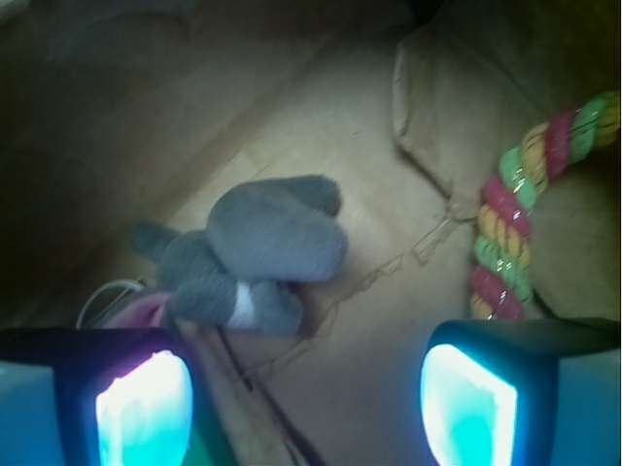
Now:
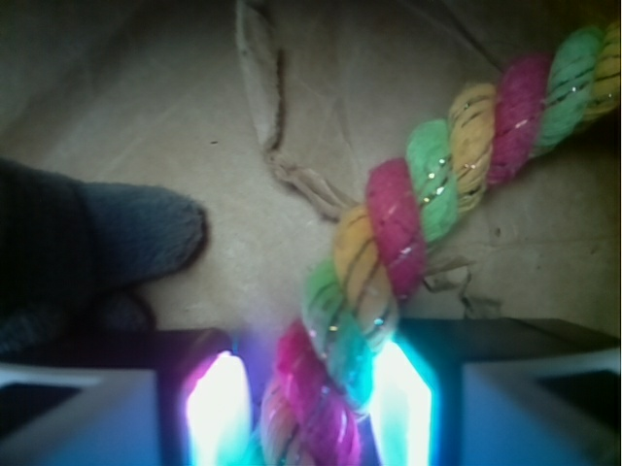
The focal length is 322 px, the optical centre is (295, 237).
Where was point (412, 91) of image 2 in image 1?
[475, 112]
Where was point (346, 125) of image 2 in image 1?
[435, 129]
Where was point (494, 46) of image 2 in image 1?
[529, 88]
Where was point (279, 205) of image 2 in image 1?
[392, 171]
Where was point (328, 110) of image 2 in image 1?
[426, 120]
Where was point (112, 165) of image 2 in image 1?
[297, 140]
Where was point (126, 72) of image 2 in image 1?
[308, 86]
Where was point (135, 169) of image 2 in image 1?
[311, 144]
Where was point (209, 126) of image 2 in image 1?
[354, 123]
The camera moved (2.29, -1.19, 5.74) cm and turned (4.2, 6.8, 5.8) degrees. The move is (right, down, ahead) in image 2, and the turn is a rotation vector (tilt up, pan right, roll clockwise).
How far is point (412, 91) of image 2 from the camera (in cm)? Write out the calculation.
Match in image 1: (475, 112)
Lens distortion: too large to triangulate
Depth ≈ 6.9 cm
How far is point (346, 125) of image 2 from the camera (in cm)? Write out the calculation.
Match in image 1: (435, 129)
Lens distortion: small
Without the rotation = (435, 129) rotated by (-4.2, -6.8, -5.8) degrees = (380, 148)
Disparity in x = 380 − 346 = 34 px
Pixels from centre = 380 − 295 = 85 px
Depth = (focal length × move right − pixels from centre × move ahead) / disparity = (322 × 2.29 − 85 × 5.74) / 34 = (737.38 − 487.9) / 34 = 249.48 / 34 = 7.3 cm
